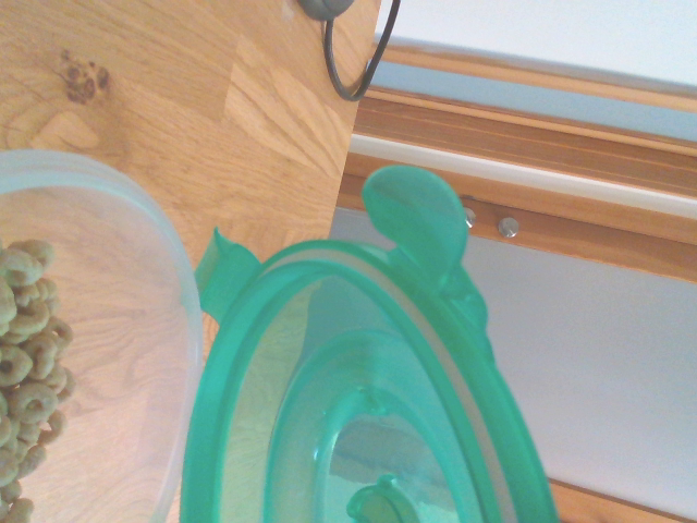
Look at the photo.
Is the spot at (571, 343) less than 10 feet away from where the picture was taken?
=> Yes.
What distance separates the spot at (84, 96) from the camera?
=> About 0.8 feet.
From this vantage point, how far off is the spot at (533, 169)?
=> About 5.8 feet.
